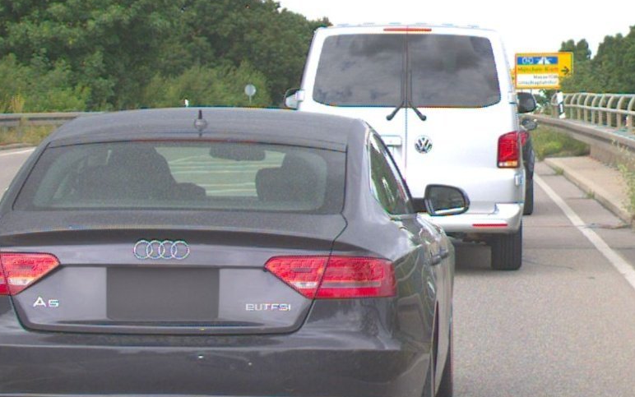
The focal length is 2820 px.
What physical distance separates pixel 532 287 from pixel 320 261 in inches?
451

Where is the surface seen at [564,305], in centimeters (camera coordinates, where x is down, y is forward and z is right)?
(72, 1913, 168)

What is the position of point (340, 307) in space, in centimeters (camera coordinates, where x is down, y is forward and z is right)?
(36, 952, 8)

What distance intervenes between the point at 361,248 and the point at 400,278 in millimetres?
177

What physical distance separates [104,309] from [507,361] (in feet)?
19.9

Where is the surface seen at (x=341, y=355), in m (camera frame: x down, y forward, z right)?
(0.53, 9.55, 0.08)

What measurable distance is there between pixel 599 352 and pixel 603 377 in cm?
142

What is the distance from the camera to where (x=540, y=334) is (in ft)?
55.7

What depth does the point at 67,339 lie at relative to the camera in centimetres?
954

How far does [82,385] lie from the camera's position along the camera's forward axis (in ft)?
31.4

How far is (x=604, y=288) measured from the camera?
20714mm

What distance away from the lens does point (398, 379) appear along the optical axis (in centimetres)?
958

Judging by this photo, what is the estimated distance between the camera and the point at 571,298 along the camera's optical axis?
1959cm

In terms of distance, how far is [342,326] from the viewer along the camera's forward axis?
9496mm

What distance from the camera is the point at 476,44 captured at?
2169 centimetres

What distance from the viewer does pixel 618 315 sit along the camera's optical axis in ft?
60.2

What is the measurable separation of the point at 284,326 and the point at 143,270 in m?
0.54
